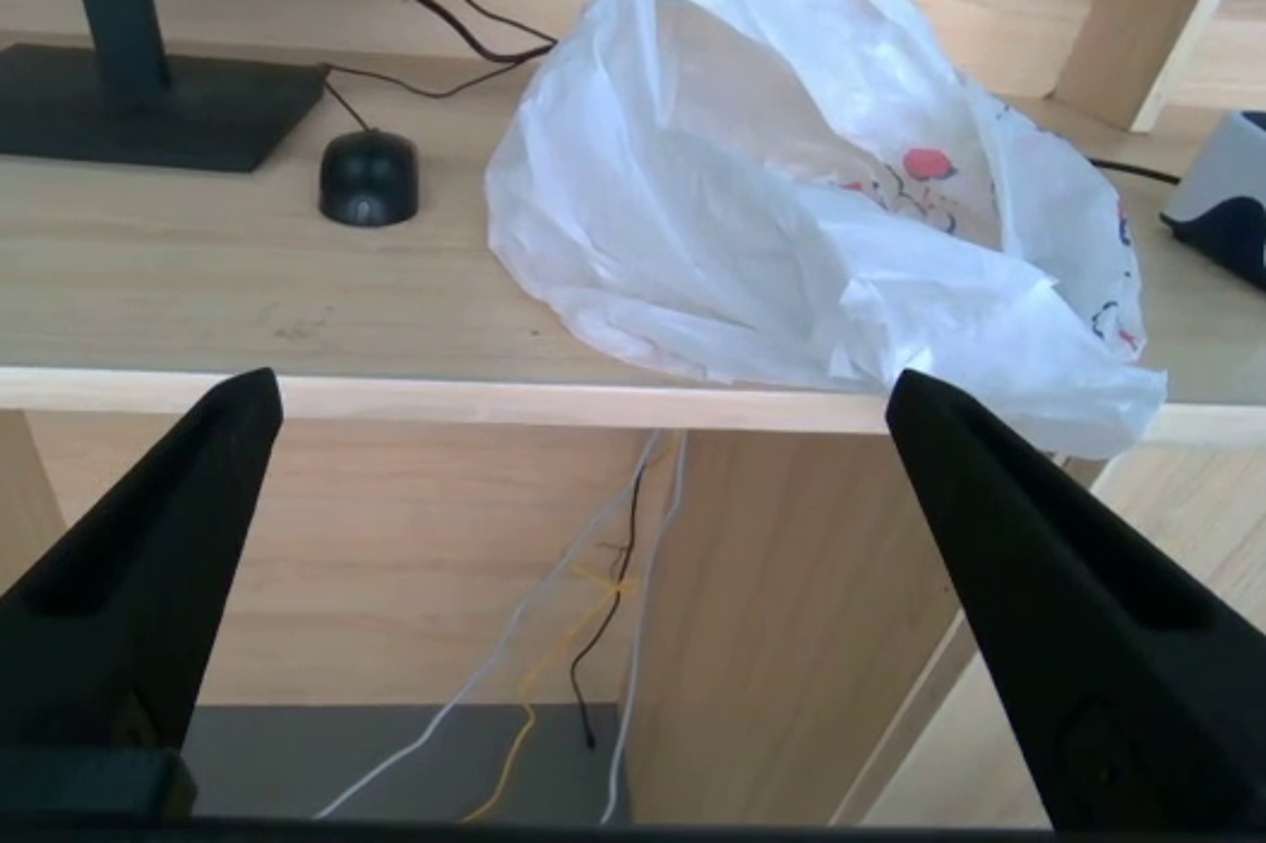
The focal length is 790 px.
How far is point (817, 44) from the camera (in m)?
0.427
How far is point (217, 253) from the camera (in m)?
0.368
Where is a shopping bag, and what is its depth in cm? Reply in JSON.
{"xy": [798, 195], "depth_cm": 23.7}
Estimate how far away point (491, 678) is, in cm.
118.3
